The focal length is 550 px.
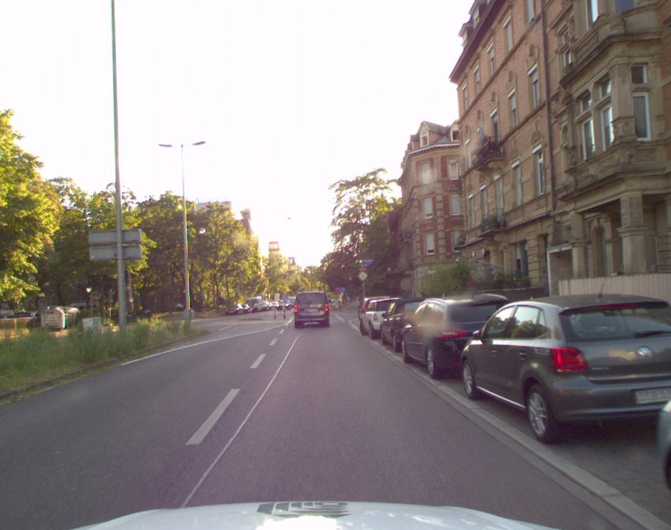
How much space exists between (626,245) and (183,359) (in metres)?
12.6

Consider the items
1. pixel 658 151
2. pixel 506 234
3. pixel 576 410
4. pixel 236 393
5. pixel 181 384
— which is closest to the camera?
pixel 576 410

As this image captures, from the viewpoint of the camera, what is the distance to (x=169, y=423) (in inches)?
265

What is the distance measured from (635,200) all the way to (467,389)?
1044 cm

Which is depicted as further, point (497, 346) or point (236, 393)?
point (236, 393)

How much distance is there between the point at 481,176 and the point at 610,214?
12.8 m

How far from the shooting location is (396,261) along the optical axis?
68.0 m

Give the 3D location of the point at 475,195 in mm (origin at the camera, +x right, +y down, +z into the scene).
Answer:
(8528, -4161, 35169)

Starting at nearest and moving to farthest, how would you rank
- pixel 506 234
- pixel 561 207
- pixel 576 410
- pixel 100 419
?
pixel 576 410 < pixel 100 419 < pixel 561 207 < pixel 506 234

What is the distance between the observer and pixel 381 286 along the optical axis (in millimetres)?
70029

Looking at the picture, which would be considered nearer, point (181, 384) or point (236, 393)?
point (236, 393)

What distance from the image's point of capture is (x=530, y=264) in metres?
26.5

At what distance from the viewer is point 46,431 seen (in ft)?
21.0

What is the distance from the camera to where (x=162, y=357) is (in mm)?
15066

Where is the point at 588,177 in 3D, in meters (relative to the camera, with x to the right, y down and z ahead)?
(7.91, -2.70, 18.25)

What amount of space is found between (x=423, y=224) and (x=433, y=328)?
47.4 m

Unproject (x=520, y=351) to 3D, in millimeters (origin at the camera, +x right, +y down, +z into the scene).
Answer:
(1927, 918, 5963)

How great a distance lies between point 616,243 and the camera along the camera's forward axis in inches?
750

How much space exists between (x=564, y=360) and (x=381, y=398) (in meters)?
3.53

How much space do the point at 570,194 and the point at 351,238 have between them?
56240mm

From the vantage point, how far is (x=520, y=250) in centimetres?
2848

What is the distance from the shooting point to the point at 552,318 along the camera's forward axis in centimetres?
582

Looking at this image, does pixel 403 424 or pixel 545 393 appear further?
pixel 403 424
